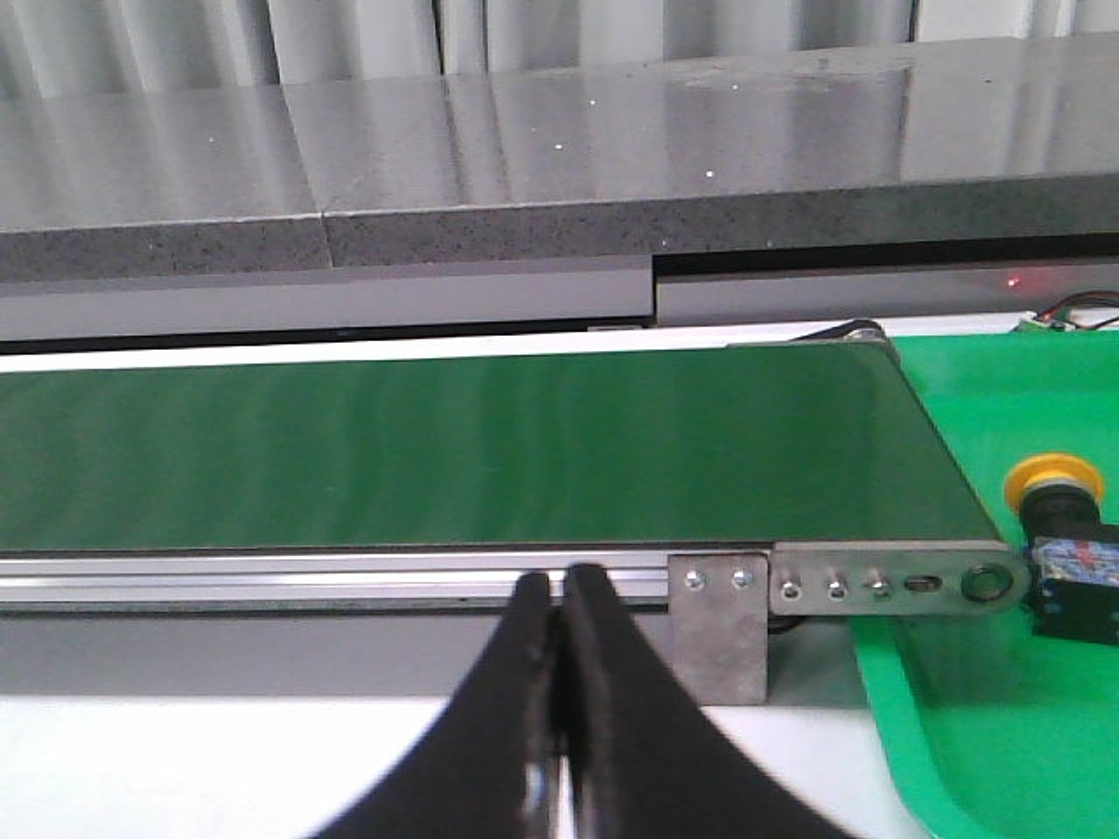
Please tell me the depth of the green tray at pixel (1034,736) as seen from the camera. From the lens, the green tray at pixel (1034,736) is about 0.28 m away.
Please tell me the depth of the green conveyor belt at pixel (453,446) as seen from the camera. From the lens, the green conveyor belt at pixel (453,446) is about 0.35 m away.
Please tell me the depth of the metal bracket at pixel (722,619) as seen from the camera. From the lens, the metal bracket at pixel (722,619) is about 0.29 m away.
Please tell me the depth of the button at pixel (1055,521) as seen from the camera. From the lens, the button at pixel (1055,521) is about 0.33 m away.
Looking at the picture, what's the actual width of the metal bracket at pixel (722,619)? A grasp on the metal bracket at pixel (722,619) requires a jaw opening of about 0.03 m.
